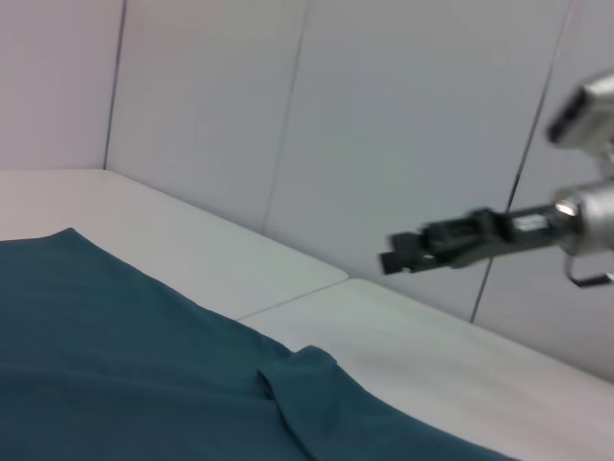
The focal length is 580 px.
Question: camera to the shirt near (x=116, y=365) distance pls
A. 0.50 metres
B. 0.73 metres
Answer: A.

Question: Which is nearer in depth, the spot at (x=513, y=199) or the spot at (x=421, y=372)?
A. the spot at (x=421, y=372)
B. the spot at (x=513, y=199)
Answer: A.

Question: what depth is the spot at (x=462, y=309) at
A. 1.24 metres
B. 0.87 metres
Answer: B.

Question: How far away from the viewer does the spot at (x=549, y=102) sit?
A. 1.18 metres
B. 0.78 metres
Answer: B.

